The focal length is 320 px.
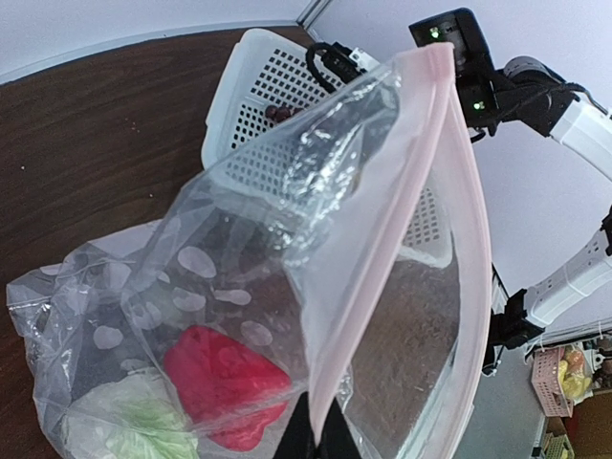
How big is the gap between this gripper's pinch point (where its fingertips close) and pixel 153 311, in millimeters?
213

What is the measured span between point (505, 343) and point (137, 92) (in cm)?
70.8

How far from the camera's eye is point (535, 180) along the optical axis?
1.817 feet

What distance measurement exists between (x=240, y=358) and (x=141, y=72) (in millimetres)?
387

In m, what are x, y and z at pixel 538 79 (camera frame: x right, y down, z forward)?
(0.210, -0.149, 0.225)

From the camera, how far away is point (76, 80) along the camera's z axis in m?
0.296

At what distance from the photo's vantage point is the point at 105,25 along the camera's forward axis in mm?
319

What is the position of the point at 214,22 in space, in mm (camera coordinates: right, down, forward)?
(-182, -396, 478)

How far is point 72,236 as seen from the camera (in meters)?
0.255

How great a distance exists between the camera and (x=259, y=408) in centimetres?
20.3

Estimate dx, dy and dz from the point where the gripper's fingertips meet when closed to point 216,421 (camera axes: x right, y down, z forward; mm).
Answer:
(-71, 77, 104)

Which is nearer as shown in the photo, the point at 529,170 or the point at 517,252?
the point at 529,170

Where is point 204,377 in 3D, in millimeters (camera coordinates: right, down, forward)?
(-81, 101, 212)

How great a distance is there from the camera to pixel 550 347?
0.668 meters

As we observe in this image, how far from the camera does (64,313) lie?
220mm

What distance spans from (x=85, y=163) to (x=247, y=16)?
44.5cm

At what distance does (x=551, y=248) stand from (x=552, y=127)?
0.475m

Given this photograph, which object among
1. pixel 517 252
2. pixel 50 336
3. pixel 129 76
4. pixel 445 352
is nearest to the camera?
pixel 50 336

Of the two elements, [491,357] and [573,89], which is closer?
[573,89]

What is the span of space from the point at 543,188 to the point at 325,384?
687 mm

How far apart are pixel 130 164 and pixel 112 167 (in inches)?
0.85

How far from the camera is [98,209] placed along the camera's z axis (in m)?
0.278

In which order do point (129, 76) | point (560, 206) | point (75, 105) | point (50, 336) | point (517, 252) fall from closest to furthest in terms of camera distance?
1. point (50, 336)
2. point (75, 105)
3. point (129, 76)
4. point (560, 206)
5. point (517, 252)

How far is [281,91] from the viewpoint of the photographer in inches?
17.11

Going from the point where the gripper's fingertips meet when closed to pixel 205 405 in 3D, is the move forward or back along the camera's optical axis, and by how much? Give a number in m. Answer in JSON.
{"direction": "forward", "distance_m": 0.108}

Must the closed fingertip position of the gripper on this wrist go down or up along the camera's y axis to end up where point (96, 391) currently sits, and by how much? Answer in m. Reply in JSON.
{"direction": "down", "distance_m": 0.070}

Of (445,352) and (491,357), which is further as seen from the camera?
(491,357)
